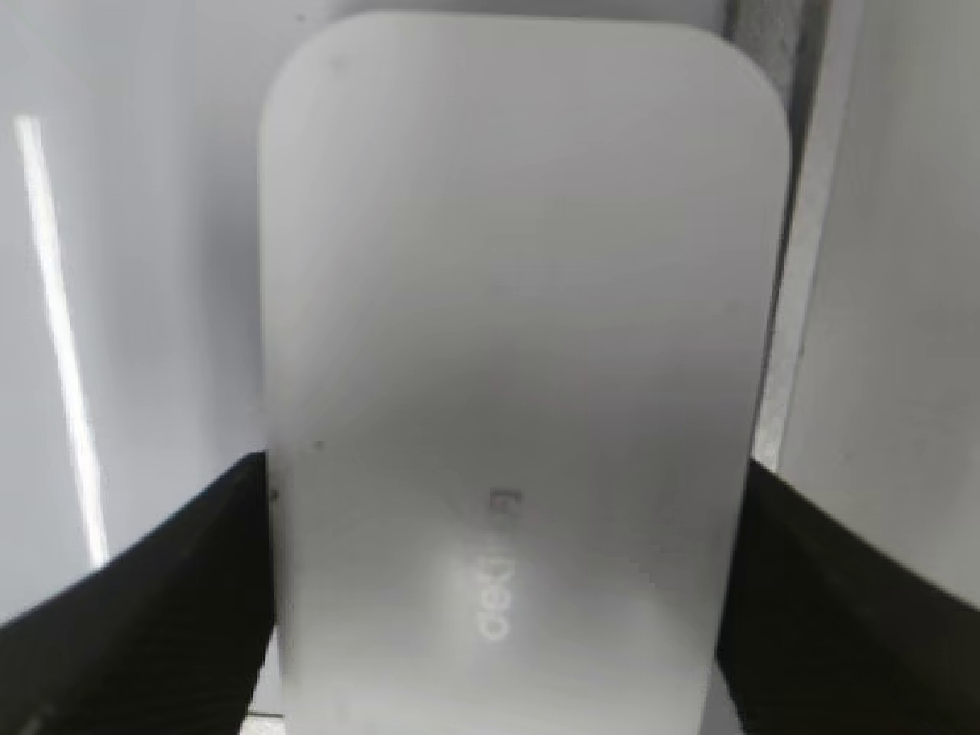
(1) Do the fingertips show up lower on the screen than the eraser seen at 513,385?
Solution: Yes.
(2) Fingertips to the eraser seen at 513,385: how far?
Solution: Estimated at 3.3 cm.
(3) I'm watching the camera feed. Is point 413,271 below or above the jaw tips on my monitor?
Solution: In the picture, point 413,271 is above the jaw tips.
